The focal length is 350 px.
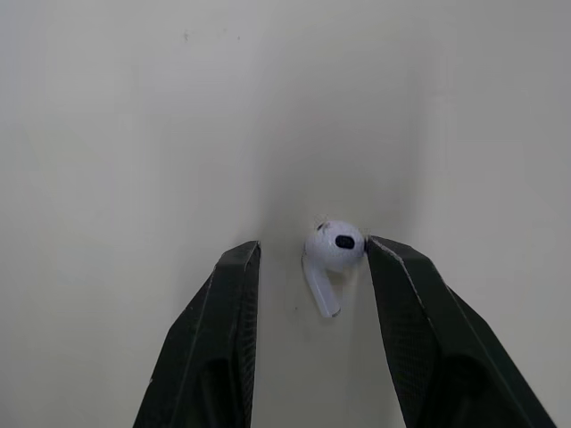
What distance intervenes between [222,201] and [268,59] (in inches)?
1.67

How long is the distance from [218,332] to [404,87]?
8.2 centimetres

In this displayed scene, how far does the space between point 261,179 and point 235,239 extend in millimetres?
19

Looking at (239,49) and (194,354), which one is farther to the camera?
(239,49)

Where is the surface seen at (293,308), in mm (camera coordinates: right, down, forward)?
(2, 29, 105)

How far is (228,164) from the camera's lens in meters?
0.10

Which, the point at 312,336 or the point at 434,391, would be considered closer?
the point at 434,391

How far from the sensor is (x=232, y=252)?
82 mm

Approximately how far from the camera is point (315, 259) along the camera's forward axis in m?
0.10

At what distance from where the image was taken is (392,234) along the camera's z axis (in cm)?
10.4

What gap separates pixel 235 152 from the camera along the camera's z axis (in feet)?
0.33

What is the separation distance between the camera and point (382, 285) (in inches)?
3.32

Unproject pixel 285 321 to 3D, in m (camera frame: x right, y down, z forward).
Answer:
(0.000, 0.033, 0.105)

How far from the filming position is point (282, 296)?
105 mm

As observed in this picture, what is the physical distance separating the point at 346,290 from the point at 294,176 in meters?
0.04

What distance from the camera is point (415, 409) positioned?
0.07 meters

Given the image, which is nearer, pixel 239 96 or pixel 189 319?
pixel 189 319

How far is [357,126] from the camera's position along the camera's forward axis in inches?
3.94

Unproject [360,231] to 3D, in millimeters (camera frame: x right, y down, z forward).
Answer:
(22, 5, 104)

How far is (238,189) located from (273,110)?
0.082 feet

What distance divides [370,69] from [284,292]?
7.0cm
